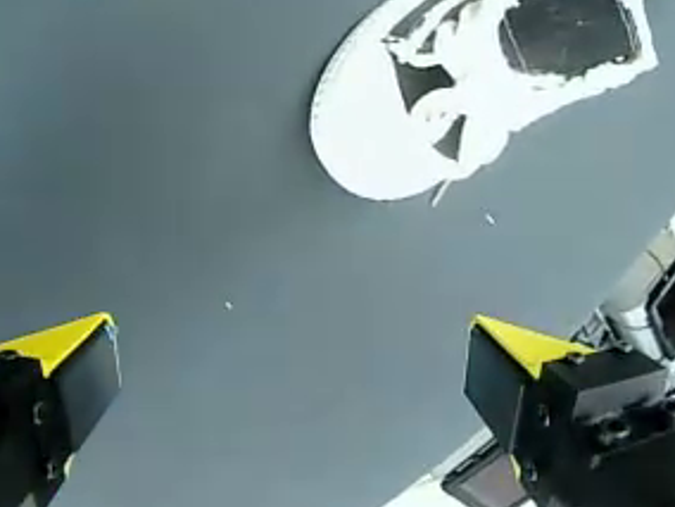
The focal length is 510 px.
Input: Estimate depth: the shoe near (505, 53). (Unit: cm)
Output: The depth of the shoe near (505, 53) is 21.2 cm.
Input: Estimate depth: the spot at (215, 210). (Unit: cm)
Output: The depth of the spot at (215, 210) is 29.0 cm.
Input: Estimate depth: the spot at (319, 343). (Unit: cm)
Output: The depth of the spot at (319, 343) is 33.3 cm.
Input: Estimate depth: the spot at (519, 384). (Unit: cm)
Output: The depth of the spot at (519, 384) is 8.9 cm.
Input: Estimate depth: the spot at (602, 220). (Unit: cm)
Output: The depth of the spot at (602, 220) is 35.4 cm.
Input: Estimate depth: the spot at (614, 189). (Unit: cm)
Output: The depth of the spot at (614, 189) is 34.8 cm.
